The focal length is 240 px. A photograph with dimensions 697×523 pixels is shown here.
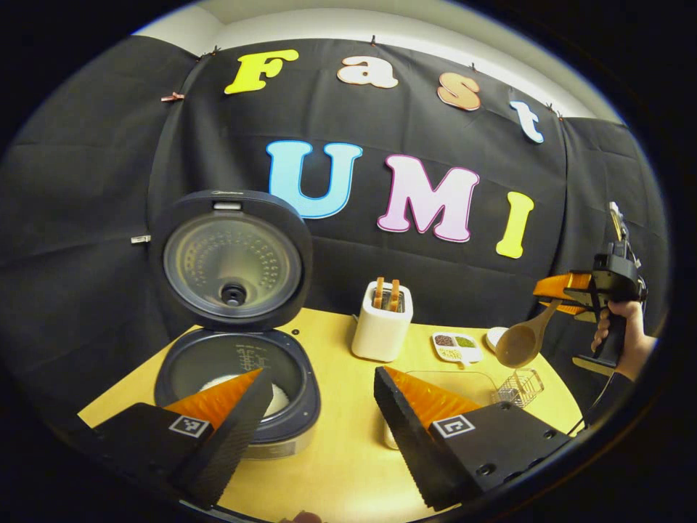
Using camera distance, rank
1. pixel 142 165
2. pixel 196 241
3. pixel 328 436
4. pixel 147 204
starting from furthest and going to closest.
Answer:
pixel 147 204 > pixel 142 165 > pixel 328 436 > pixel 196 241

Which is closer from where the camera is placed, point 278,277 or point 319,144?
point 278,277

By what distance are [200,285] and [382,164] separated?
698 mm

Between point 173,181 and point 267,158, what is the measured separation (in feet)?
1.432

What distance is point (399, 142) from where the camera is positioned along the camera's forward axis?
2.332ft

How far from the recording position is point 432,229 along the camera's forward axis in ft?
2.566

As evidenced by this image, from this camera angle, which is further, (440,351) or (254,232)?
(440,351)

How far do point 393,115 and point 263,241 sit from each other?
0.751 metres

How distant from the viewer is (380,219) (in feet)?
2.567

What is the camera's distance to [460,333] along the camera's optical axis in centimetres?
71.1

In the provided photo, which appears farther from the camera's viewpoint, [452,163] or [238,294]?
[452,163]

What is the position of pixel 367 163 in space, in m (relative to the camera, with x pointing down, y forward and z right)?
(-0.383, 0.739, 0.074)

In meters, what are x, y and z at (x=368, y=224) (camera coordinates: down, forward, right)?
(-0.146, 0.788, 0.070)

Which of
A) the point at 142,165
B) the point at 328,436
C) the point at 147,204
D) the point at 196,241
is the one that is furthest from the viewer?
the point at 147,204

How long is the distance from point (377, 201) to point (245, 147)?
55.8 cm

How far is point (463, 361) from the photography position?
1.811 ft

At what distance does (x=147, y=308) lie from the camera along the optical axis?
2.304ft

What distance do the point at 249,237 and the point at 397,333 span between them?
0.414 metres

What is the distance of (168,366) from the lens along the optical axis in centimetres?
22.4

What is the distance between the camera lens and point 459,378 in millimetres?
492

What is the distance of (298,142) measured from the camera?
72.5cm

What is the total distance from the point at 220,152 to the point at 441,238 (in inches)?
36.21

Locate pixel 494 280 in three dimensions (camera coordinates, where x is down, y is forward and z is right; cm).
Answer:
(8.0, 80.9, 59.6)
